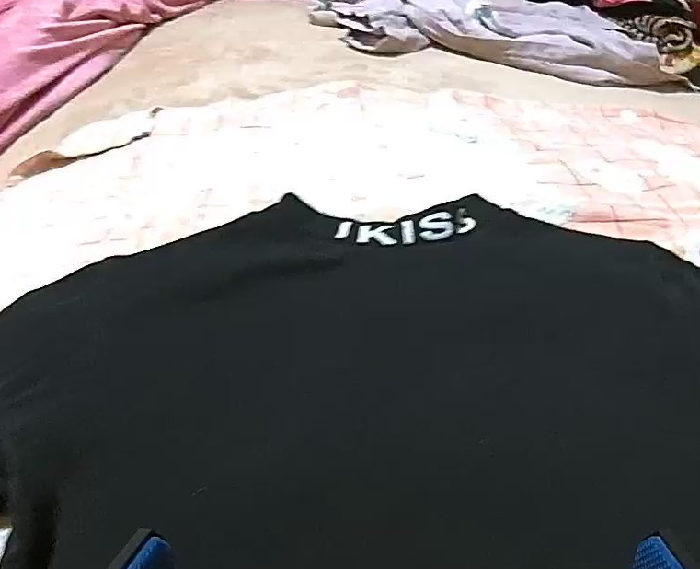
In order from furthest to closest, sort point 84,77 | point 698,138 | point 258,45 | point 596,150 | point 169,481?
point 258,45
point 84,77
point 698,138
point 596,150
point 169,481

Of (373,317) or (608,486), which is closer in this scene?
(608,486)

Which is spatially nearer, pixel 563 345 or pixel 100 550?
pixel 100 550

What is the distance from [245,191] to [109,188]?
0.132 metres

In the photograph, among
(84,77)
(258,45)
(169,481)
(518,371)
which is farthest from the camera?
(258,45)

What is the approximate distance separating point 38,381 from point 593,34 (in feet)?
2.966

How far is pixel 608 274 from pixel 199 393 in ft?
0.821

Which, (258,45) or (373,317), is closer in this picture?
(373,317)

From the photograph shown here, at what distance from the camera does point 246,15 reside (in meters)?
1.214

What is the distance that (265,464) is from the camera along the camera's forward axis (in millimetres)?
226

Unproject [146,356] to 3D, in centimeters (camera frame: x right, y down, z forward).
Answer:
(-10.3, 3.3, 27.2)

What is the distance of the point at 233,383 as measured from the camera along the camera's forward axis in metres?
0.261

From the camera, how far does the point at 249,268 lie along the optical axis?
0.326 metres

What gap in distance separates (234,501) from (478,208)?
0.849 feet

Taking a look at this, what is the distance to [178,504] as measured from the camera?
0.209 meters

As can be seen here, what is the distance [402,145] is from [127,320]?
31.1 centimetres

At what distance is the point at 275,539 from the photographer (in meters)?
0.197

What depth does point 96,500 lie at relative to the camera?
0.209m

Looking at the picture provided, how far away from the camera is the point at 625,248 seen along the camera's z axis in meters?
0.353

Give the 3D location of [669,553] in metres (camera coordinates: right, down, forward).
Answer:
(0.060, 0.049, 0.086)

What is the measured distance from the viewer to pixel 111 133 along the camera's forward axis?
1.880 ft

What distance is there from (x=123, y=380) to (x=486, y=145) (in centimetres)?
39.2

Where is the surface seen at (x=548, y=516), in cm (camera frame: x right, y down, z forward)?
(7.8, 9.0, 20.0)
